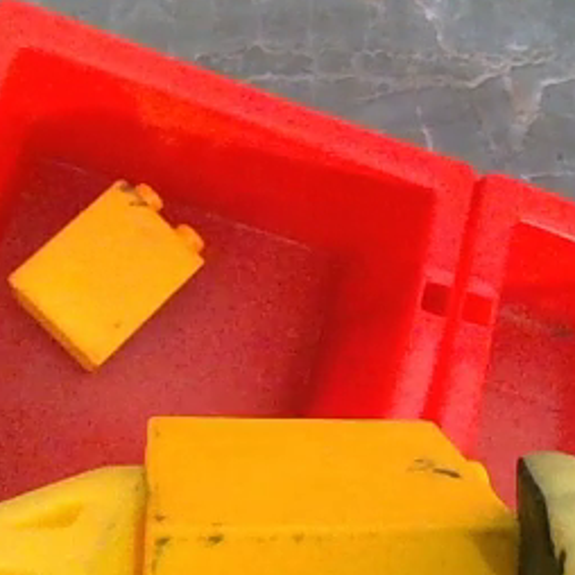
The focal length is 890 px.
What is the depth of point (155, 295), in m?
0.230
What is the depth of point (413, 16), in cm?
31.9
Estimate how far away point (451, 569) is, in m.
0.088
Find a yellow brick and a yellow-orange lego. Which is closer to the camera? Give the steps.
Yellow brick: pixel (333, 558), depth ≈ 8.6 cm
Yellow-orange lego: pixel (93, 286), depth ≈ 22.6 cm
Depths: 8.6 < 22.6
Closer: yellow brick
